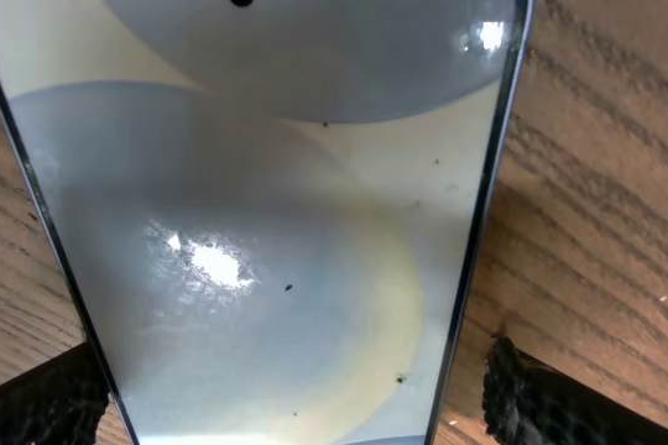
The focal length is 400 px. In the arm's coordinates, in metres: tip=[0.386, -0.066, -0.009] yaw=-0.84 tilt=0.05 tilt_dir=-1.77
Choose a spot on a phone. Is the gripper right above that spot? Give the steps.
Phone: pixel (255, 137)
Spot straight below the gripper: (297, 365)
Error right in the image ≈ -0.007 m
Error up in the image ≈ 0.057 m
Image right, in the arm's axes = (cos(yaw), sin(yaw)) = (cos(-0.84), sin(-0.84)) = (0.667, -0.745)
Image up, in the arm's axes = (-sin(yaw), cos(yaw)) = (0.745, 0.667)
Move = error right × image right + error up × image up = -0.007 × (0.667, -0.745) + 0.057 × (0.745, 0.667) = (0.038, 0.043) m
Goal = tip + move = (0.386, -0.066) + (0.038, 0.043) = (0.424, -0.023) m
Length of the move = √(0.038² + 0.043²) = 0.057 m
Lined up (within 0.02 m)? 0.057 ≥ 0.02, so no
